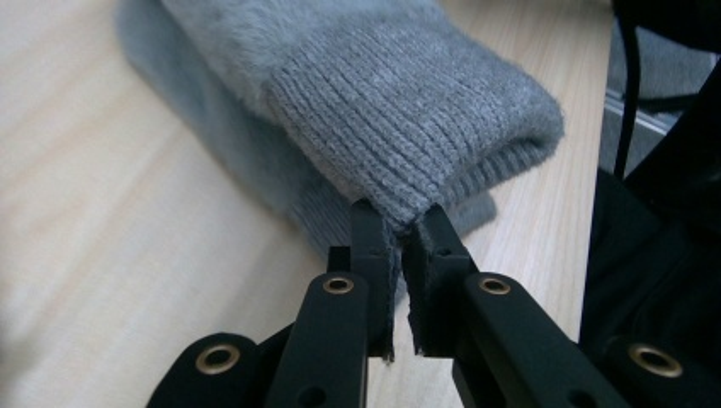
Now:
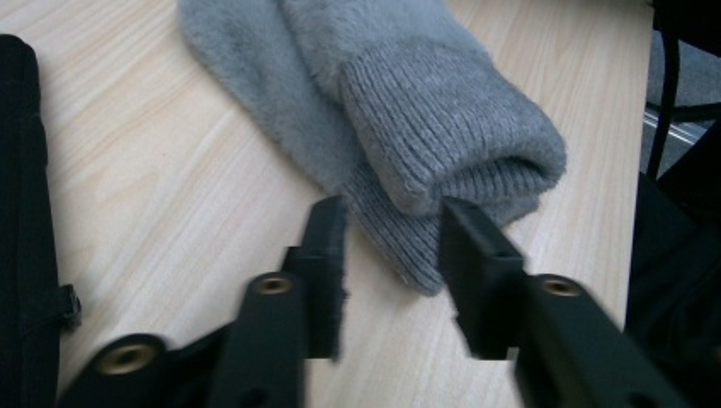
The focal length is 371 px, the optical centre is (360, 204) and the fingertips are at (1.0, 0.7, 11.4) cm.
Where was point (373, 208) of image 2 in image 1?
[321, 230]
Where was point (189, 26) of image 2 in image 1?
[127, 42]
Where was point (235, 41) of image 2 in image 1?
[175, 59]
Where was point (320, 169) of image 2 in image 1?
[266, 191]
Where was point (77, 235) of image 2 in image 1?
out of view
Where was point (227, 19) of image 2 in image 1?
[166, 37]
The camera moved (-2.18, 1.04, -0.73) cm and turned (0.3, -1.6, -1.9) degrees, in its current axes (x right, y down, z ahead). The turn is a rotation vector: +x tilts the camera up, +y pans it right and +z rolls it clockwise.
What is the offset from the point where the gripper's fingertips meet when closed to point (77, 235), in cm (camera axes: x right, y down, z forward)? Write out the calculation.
Match in image 1: out of view, so can't triangulate
Depth by eye ≈ 16.0 cm
Right of the camera ≈ -12.4 cm
Down from the camera ≈ 1.4 cm
Offset = (right, down, depth) − fingertips = (-12.4, 1.4, 16.0) − (1.0, 0.7, 11.4) = (-13.4, 0.7, 4.6) cm
Is that point where the fingertips would close? no
